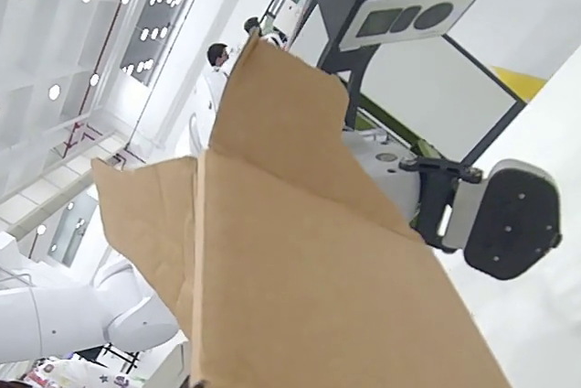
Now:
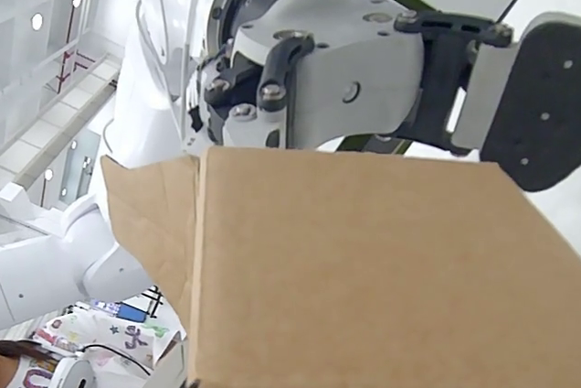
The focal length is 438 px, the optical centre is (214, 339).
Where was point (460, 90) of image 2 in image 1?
[448, 207]
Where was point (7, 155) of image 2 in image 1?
[5, 206]
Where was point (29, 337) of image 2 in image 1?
[21, 378]
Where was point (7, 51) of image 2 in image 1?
[22, 113]
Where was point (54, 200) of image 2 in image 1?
[43, 254]
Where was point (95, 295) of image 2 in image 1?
[115, 341]
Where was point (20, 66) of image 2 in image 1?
[31, 127]
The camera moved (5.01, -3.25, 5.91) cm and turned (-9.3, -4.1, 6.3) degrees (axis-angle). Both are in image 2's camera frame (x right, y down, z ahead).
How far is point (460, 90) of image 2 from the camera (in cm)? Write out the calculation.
Same point in image 1: (448, 207)
Lens distortion: too large to triangulate
Estimated depth ≈ 16.9 cm
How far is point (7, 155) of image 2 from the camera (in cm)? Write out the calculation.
Same point in image 1: (5, 206)
Lens distortion: small
With the camera's turn undone = (5, 206) rotated by (9.3, 4.1, -6.3) degrees = (14, 153)
Parallax in x = 14 − 7 = 7 px, too small to triangulate
Estimated depth ≈ 600.4 cm
